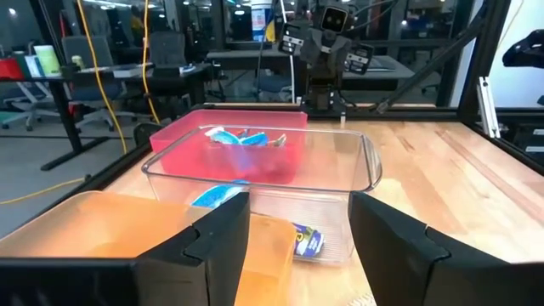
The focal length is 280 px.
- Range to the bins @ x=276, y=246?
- approximately 276 millimeters
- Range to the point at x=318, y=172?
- approximately 486 millimeters
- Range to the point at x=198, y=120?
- approximately 615 millimeters
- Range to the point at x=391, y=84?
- approximately 965 millimeters
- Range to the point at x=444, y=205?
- approximately 389 millimeters
